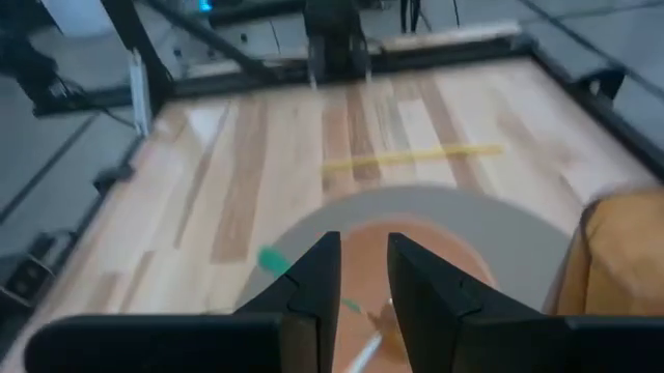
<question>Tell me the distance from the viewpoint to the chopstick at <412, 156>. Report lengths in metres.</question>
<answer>0.467 metres</answer>
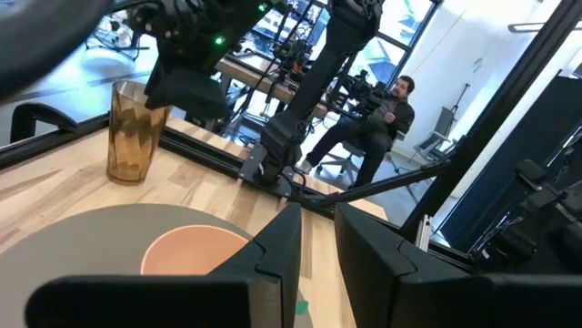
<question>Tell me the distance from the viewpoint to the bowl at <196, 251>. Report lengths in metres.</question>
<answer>0.381 metres</answer>
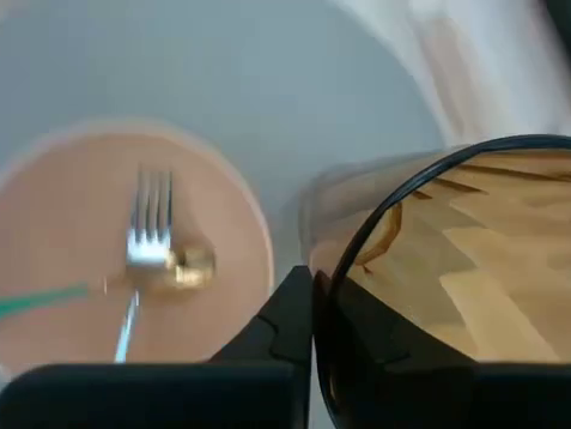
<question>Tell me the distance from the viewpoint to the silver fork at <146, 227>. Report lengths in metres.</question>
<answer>0.248 metres</answer>
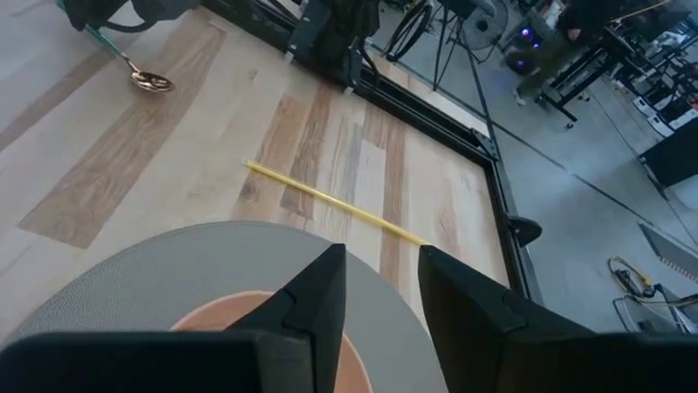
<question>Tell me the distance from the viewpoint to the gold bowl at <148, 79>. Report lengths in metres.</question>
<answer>0.383 metres</answer>
